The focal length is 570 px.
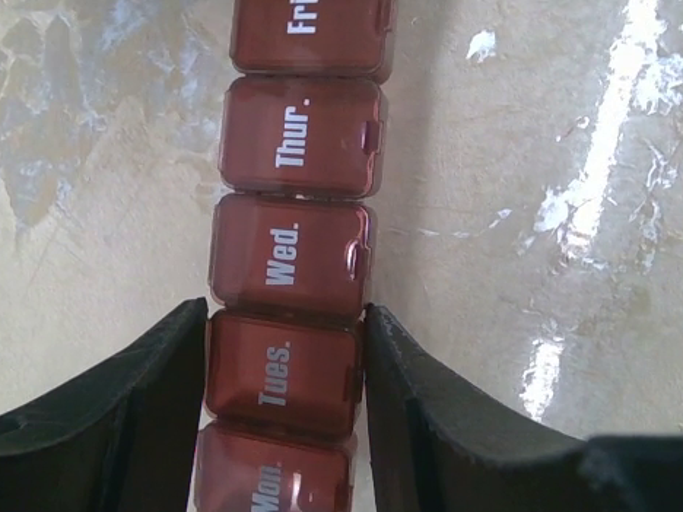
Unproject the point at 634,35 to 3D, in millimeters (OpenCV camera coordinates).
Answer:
(92, -70, 178)

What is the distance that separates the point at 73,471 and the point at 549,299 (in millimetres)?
161

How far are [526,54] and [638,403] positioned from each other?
11.9 cm

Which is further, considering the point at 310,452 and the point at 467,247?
the point at 467,247

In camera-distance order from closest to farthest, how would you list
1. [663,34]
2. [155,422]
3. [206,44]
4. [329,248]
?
[155,422] → [329,248] → [663,34] → [206,44]

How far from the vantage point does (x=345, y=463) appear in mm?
137

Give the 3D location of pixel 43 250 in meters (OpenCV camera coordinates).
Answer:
(-0.119, -0.002, 0.221)

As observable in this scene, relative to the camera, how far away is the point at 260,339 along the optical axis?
0.138 meters

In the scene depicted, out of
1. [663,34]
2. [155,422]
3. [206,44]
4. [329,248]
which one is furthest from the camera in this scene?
[206,44]

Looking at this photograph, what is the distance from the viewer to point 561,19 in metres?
0.181

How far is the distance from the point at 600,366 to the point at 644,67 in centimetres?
9.7

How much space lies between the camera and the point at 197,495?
0.472 feet

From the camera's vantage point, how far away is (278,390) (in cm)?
13.7

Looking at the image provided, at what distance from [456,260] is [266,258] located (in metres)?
0.082

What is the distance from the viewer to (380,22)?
13.2 centimetres

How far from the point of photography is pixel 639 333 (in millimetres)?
188

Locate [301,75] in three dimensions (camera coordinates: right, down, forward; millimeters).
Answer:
(-10, -45, 139)

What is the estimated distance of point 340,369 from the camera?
134 mm

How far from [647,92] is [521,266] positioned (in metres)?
0.067

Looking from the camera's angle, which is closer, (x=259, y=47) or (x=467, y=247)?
(x=259, y=47)

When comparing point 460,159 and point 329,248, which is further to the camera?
point 460,159

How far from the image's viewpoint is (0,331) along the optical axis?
0.229 metres

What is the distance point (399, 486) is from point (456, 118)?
5.17 inches
